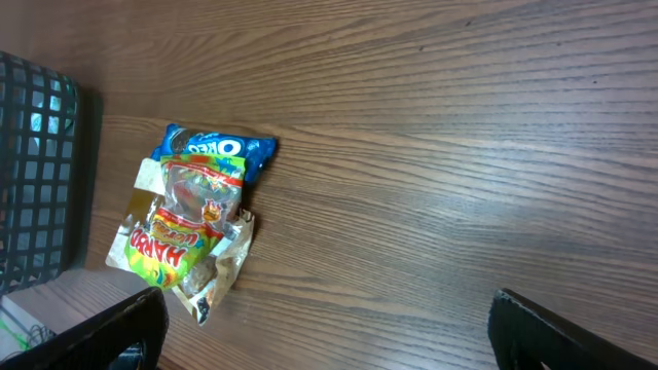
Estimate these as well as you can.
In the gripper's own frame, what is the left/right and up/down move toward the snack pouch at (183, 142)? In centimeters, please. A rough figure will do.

left by 19 / down by 6

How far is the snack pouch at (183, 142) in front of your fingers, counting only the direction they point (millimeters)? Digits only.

339

